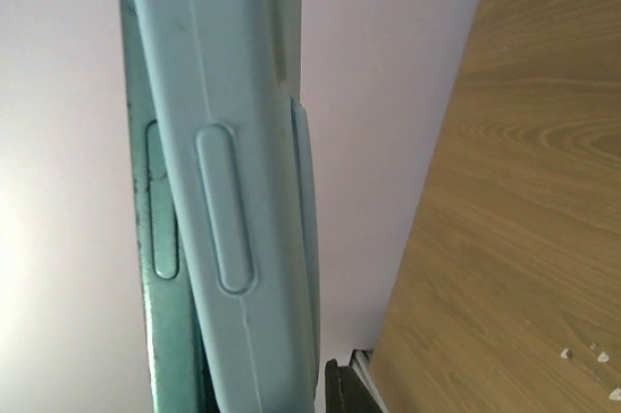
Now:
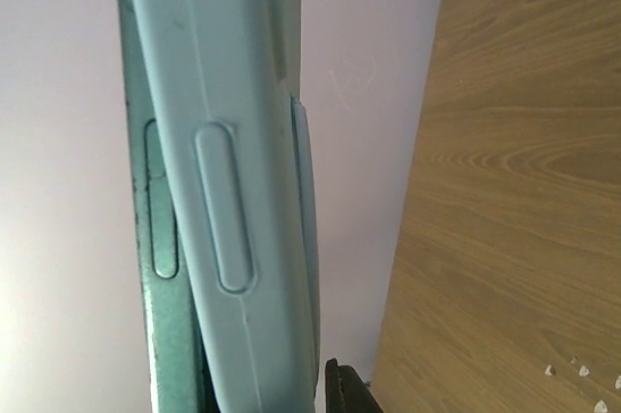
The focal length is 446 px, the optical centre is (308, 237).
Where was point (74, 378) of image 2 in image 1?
[81, 317]
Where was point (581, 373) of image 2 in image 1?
[600, 359]
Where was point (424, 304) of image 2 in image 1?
[438, 277]
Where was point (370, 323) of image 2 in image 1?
[379, 292]
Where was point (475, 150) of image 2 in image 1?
[511, 122]
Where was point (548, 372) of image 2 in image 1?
[564, 355]
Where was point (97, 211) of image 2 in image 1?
[114, 152]
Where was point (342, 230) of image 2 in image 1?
[360, 195]
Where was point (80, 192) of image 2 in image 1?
[98, 131]
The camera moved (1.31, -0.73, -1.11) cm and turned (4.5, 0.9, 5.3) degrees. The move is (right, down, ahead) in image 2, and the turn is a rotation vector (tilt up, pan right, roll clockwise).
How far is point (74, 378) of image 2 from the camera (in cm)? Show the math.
In image 1: (81, 317)
Lens distortion: small
Without the rotation = (81, 317) rotated by (-4.5, -0.9, -5.3) degrees = (78, 376)
Parallax in x = 78 - 74 = 4 px, too small to triangulate
Depth ≈ 69.4 cm
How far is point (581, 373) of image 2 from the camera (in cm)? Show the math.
In image 1: (600, 359)
Lens distortion: small
Without the rotation = (600, 359) rotated by (-4.5, -0.9, -5.3) degrees = (608, 368)
Parallax in x = 608 - 581 = 27 px
Pixels from centre = 608 - 308 = 300 px
Depth = (focal length * move right - pixels from centre * move ahead) / parallax = (446 * 1.31 - 300 * (-1.11)) / 27 = (584.26 - (-333)) / 27 = 917.26 / 27 = 34.0 cm
